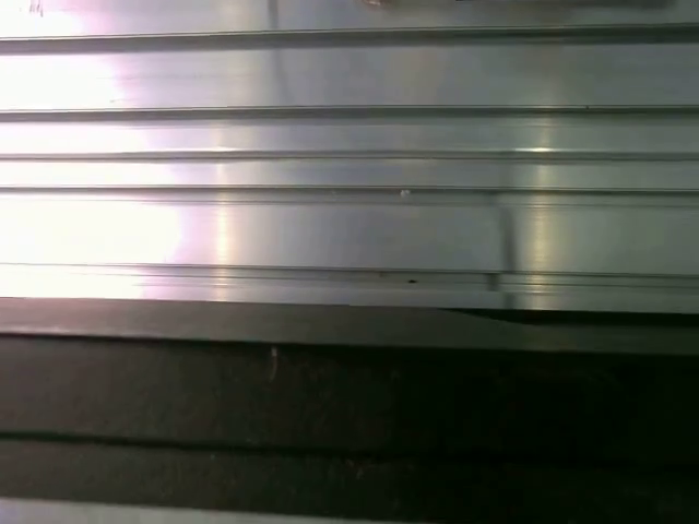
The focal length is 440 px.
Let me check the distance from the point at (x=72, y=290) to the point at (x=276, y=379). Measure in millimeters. 135 millimetres
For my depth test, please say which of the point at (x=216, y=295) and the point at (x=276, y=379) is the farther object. The point at (x=216, y=295)
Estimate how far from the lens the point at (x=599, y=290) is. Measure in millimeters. 216 millimetres
